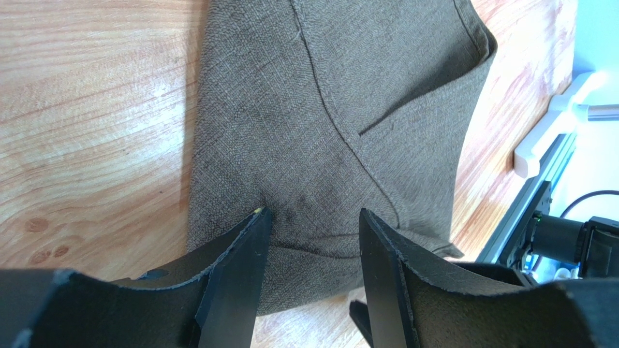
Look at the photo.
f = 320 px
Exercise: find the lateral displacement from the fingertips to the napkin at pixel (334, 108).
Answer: Right by 0.5 inches
